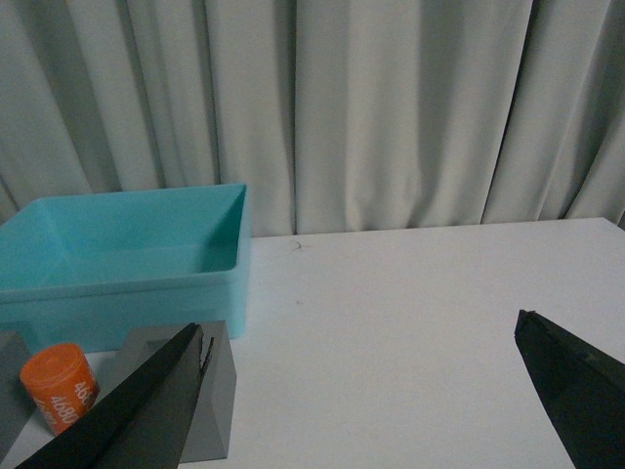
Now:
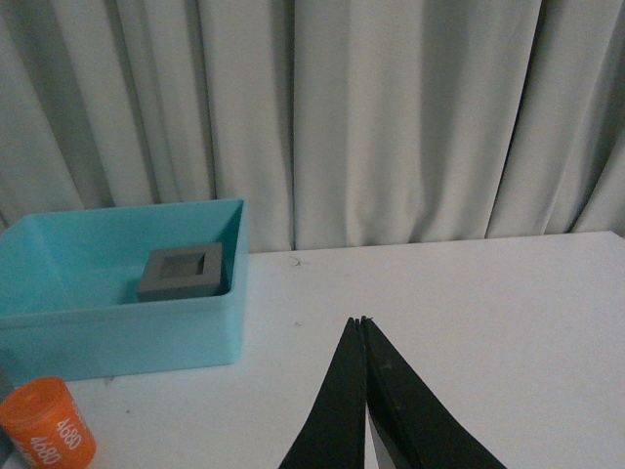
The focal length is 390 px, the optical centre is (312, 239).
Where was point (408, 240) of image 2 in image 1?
[406, 226]
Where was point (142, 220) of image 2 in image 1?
[148, 204]
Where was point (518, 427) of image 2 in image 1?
[504, 396]
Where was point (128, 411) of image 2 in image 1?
hidden
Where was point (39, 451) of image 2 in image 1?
[59, 411]
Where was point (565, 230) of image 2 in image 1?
[559, 216]
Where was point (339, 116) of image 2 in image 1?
[339, 105]
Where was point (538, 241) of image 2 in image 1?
[531, 229]
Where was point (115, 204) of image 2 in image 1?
[123, 189]
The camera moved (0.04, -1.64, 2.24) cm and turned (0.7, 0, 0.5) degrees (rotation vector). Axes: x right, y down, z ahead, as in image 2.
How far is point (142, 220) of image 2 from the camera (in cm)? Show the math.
Match in image 1: (148, 204)
Lens distortion: small
Corrected for the turn = (148, 204) rotated by (-0.7, 0, -0.5) degrees = (148, 210)
Shift in y = 210 - 220 = -10 px
Pixels from centre = 210 - 239 = -29 px
Depth = (focal length * move down - pixels from centre * move ahead) / shift = (390 * (-1.64) - (-29) * 2.24) / (-10) = (-639.6 - (-64.96)) / (-10) = -574.64 / (-10) = 57.5 cm
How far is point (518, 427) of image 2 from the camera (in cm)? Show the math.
Match in image 1: (504, 396)
Lens distortion: small
Corrected for the turn = (504, 396) rotated by (-0.7, 0, -0.5) degrees = (506, 400)
Shift in y = 400 - 427 = -27 px
Pixels from centre = 400 - 239 = 161 px
Depth = (focal length * move down - pixels from centre * move ahead) / shift = (390 * (-1.64) - 161 * 2.24) / (-27) = (-639.6 - 360.64) / (-27) = -1000.24 / (-27) = 37.0 cm
